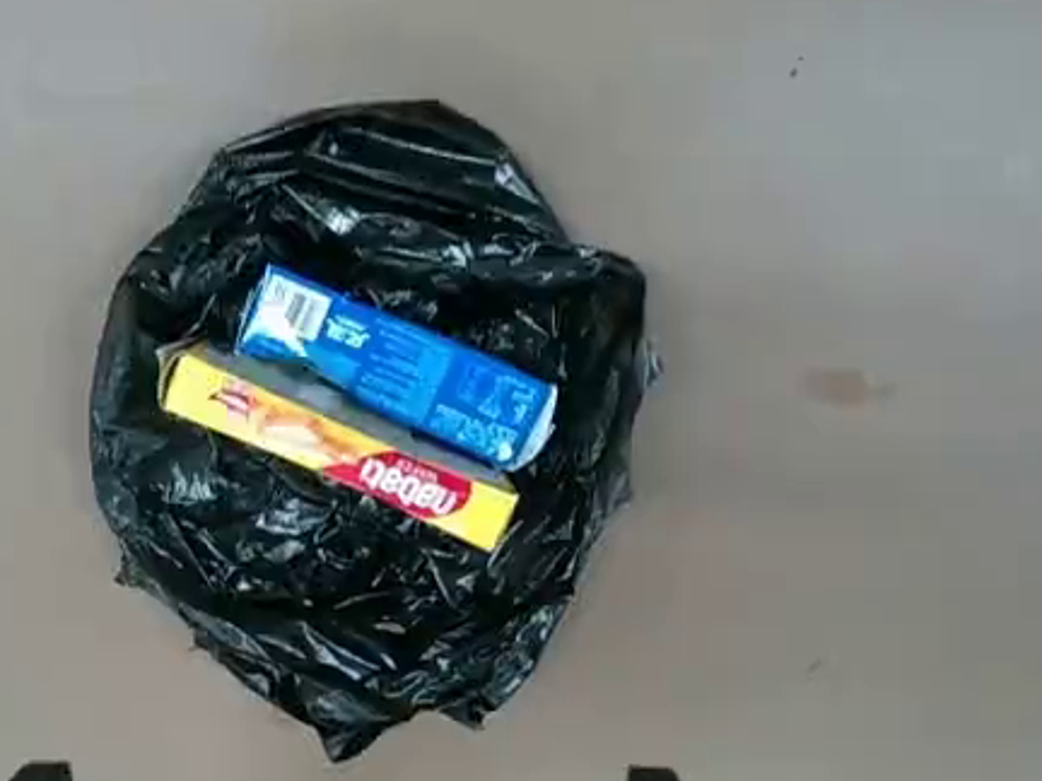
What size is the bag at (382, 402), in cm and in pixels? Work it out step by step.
Actual size: about 33.3 cm
Endpoints: (191, 630), (548, 206)
Size in the image = sqrt((548 - 191)^2 + (630 - 206)^2) = 554 px
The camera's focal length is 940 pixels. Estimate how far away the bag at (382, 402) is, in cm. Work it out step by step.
Depth = focal length * actual size / size in the image = 940 * 33.3 / 554 = 56.5 cm
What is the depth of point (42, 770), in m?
0.142
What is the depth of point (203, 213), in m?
0.519
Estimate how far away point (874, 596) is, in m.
0.650
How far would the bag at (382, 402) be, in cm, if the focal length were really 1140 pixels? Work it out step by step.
Depth = focal length * actual size / size in the image = 1140 * 33.3 / 554 = 68.5 cm
